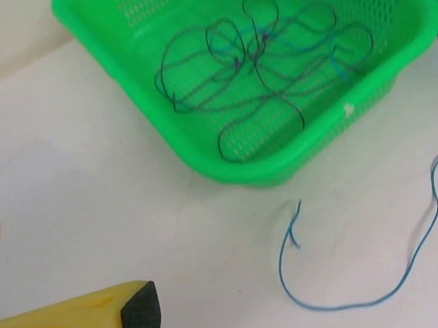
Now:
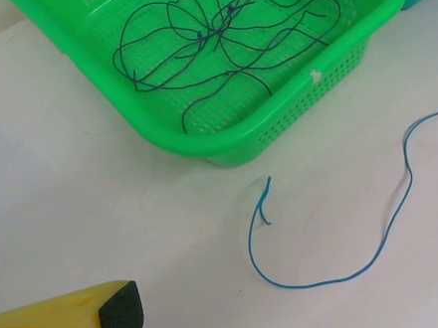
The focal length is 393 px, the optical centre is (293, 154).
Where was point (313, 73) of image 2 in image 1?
[346, 106]
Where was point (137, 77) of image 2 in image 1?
[176, 97]
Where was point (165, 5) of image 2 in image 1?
[204, 29]
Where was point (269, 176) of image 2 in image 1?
[299, 200]
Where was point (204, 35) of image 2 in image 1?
[240, 60]
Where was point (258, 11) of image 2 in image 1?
[293, 37]
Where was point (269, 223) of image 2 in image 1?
[299, 246]
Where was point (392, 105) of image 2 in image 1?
[421, 133]
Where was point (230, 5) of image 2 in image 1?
[266, 31]
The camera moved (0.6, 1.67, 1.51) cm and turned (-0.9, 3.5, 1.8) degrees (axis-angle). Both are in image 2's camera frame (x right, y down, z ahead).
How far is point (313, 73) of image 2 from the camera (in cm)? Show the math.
In image 1: (346, 106)
Lens distortion: small
Without the rotation = (346, 106) rotated by (0.9, -3.5, -1.8) degrees = (320, 99)
Parallax in y = 99 − 73 = 26 px
Pixels from centre = 99 − 154 = -55 px
Depth = (focal length × move down − pixels from centre × move ahead) / parallax = (393 × 1.67 − (-55) × 1.51) / 26 = (656.31 − (-83.05)) / 26 = 739.36 / 26 = 28.4 cm
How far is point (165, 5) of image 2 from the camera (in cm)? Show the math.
In image 1: (204, 29)
Lens distortion: small
Without the rotation = (204, 29) rotated by (0.9, -3.5, -1.8) degrees = (174, 23)
Parallax in y = 23 − 5 = 18 px
Pixels from centre = 23 − 154 = -131 px
Depth = (focal length × move down − pixels from centre × move ahead) / parallax = (393 × 1.67 − (-131) × 1.51) / 18 = (656.31 − (-197.81)) / 18 = 854.12 / 18 = 47.5 cm
